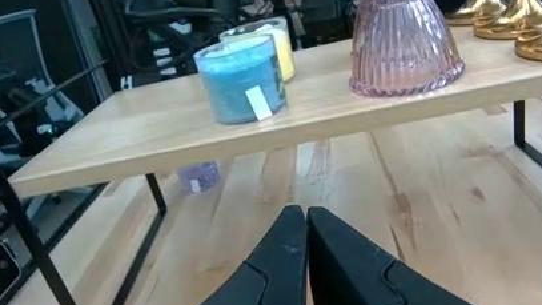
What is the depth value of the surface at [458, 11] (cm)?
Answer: 37.3 centimeters.
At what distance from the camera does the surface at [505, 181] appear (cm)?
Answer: 39.5 centimeters.
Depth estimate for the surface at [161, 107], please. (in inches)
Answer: 13.7 inches.
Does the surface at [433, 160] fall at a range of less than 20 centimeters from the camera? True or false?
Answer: False.
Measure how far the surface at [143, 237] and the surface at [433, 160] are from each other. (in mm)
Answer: 320 millimeters.
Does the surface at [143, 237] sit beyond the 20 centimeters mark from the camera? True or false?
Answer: True.
